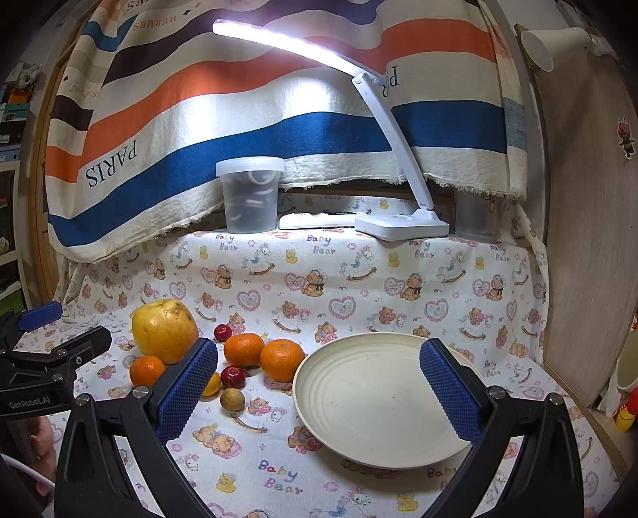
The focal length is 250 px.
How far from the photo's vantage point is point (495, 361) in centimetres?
26.8

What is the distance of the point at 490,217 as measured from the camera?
28.7 cm

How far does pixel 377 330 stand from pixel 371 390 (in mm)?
107

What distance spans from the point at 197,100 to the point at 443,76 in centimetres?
34.4

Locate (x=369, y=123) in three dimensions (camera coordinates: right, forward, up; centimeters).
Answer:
(8.4, 35.4, 24.6)

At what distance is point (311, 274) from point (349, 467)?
0.234 metres

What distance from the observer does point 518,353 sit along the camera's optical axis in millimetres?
276

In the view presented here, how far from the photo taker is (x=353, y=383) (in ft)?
0.793

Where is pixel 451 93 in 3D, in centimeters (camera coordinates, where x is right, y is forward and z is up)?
(16.5, 21.2, 21.9)

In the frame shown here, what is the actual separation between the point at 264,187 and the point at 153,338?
0.246 metres

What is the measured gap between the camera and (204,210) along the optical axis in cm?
33.8

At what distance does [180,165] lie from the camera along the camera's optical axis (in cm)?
28.8

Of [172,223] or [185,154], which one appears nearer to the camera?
[185,154]

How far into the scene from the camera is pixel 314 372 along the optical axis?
9.73 inches

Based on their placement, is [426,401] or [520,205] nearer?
[426,401]

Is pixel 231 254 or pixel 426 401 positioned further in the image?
pixel 231 254

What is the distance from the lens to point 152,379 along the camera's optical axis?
0.622ft

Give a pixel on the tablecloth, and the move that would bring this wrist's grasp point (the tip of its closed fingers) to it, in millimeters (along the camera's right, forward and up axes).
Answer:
(278, 475), offset (-32, 6, -121)
